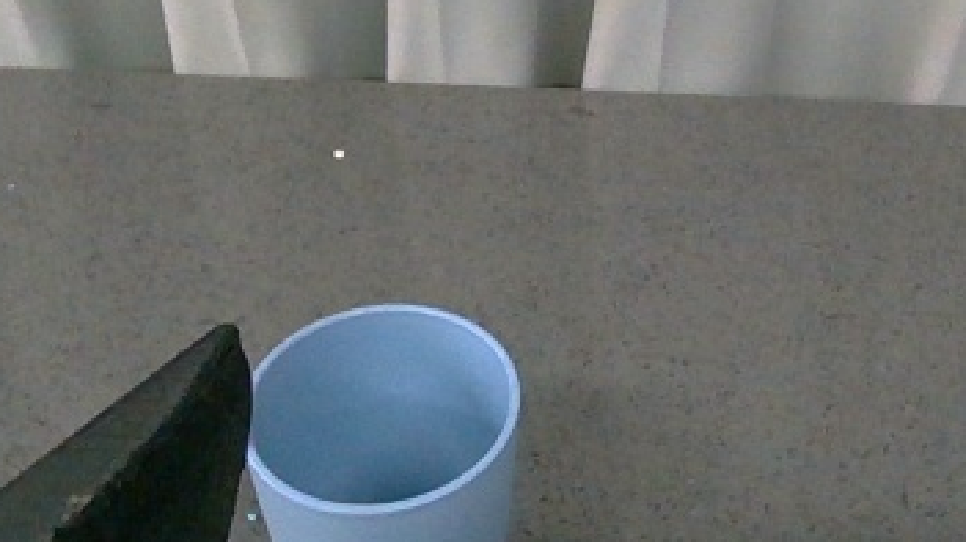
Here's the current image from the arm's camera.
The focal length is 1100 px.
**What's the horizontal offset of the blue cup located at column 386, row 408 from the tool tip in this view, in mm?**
77 mm left.

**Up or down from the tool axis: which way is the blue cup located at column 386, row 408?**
Down.

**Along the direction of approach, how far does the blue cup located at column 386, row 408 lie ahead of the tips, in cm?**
18.8 cm.

